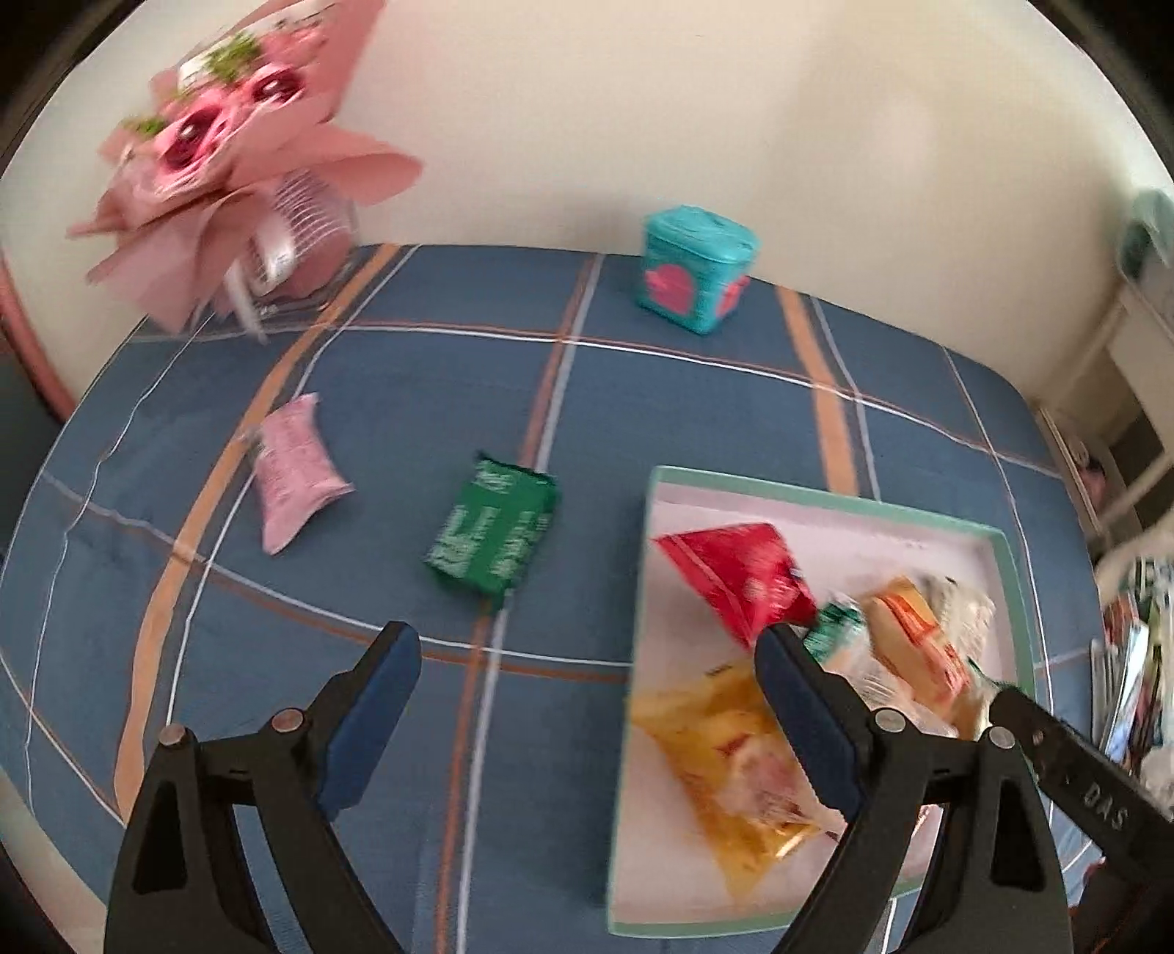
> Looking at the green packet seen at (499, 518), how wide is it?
Approximately 1.8 inches
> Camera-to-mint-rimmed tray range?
Approximately 5.9 inches
